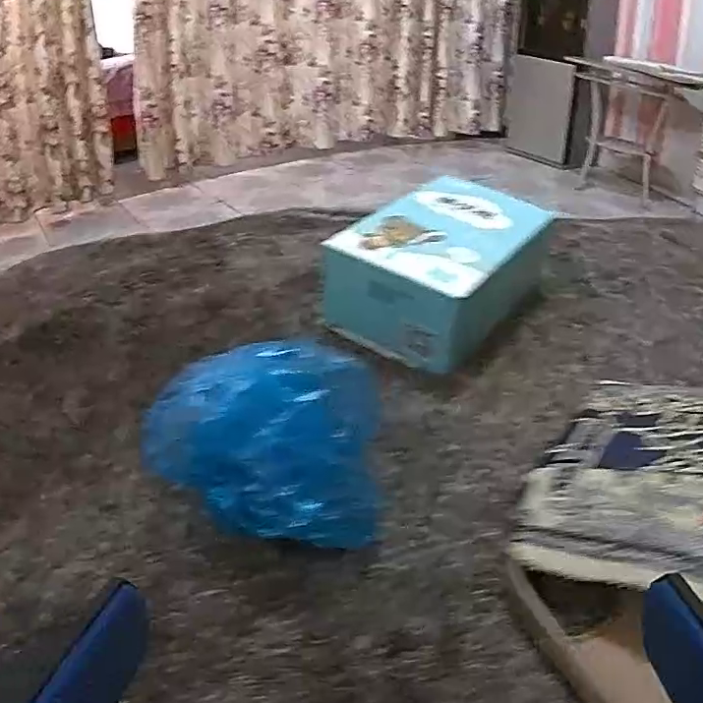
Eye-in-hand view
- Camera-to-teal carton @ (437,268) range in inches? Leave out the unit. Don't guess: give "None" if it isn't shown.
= 9.9
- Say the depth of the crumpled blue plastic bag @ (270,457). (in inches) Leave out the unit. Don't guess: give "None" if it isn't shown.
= 6.5
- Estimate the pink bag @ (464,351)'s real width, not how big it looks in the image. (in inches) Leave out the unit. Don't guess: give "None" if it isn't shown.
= None
